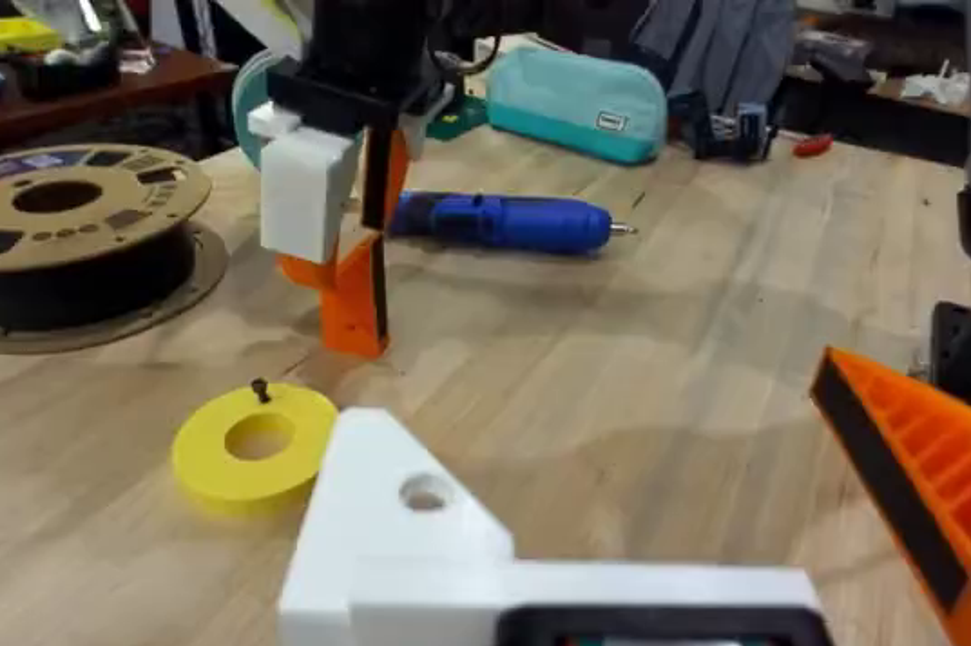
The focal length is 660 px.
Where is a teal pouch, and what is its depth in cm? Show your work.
Position in the image: (584, 102)
Edge pixels: (490, 79), (666, 123)
Size in pixels = sqrt((666 - 490)^2 + (123 - 79)^2) = 181 px
Real size: about 22.4 cm
Depth = focal length * real size / size in pixels = 660 * 22.4 / 181 = 81.7 cm
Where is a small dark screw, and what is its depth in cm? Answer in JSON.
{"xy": [258, 382], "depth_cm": 37.9}
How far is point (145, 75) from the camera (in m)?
1.24
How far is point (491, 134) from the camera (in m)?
0.81
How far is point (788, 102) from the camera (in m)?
1.85
